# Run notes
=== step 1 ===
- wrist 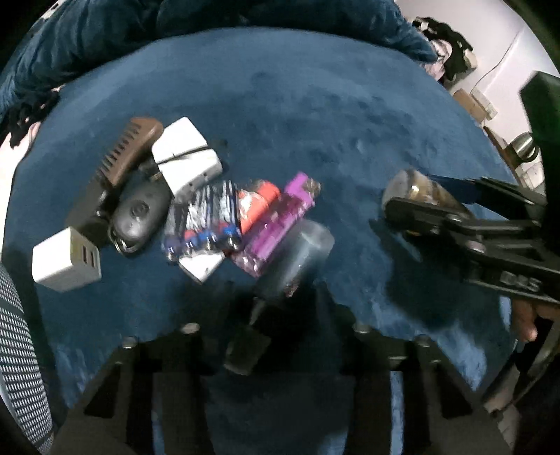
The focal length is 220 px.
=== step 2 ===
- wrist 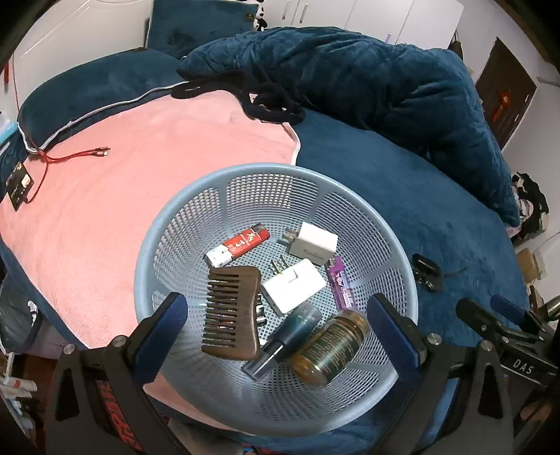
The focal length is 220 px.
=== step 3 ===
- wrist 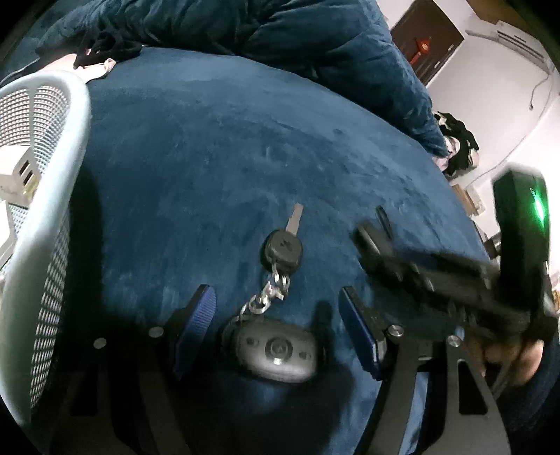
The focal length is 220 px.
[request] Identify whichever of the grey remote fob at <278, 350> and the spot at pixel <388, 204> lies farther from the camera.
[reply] The spot at pixel <388, 204>.
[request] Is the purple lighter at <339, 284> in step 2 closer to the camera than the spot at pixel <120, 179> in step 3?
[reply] No.
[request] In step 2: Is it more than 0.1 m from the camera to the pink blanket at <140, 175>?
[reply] Yes.
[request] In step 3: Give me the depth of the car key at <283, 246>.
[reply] 0.133 m.
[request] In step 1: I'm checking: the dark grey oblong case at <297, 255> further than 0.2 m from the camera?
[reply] No.
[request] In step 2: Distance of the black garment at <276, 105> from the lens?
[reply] 0.509 m.
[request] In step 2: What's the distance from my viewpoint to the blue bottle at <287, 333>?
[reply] 0.182 m.
